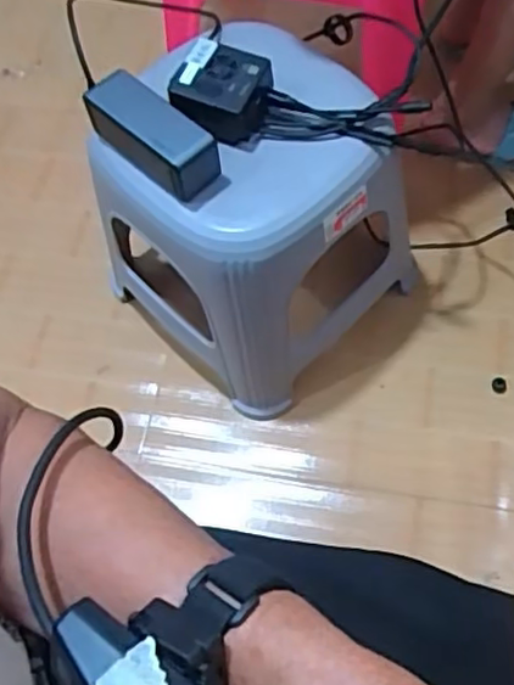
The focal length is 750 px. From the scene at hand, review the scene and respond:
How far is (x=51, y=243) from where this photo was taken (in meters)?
1.042

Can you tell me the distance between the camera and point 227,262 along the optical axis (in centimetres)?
68.8

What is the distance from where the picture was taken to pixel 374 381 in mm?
914

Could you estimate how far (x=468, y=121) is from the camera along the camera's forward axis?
1.012 m

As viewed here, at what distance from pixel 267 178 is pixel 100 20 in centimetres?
89.7

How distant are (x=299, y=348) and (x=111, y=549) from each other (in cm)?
58.9

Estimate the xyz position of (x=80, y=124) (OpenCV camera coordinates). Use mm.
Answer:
(-244, -308, 1082)

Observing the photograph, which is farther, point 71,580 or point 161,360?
point 161,360

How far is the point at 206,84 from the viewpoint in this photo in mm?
703

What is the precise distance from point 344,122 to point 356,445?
14.83 inches

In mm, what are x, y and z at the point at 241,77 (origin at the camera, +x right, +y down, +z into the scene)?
(-13, -247, 698)

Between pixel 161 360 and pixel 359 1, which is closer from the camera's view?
pixel 359 1

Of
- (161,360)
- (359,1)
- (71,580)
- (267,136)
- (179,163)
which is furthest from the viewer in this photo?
(161,360)

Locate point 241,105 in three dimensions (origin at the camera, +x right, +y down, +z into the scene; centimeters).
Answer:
(-1.3, -21.9, 69.3)

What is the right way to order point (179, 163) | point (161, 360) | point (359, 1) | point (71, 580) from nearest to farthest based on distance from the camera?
point (71, 580)
point (179, 163)
point (359, 1)
point (161, 360)

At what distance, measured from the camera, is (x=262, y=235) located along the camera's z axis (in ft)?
2.253

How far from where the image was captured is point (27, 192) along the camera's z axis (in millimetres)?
1094

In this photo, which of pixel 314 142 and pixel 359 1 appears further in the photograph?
pixel 359 1

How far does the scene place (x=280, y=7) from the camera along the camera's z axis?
2.699 feet

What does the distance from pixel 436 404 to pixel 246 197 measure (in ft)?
1.203

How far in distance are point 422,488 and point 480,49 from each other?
0.562m

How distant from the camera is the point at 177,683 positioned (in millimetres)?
261

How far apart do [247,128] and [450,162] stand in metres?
0.442
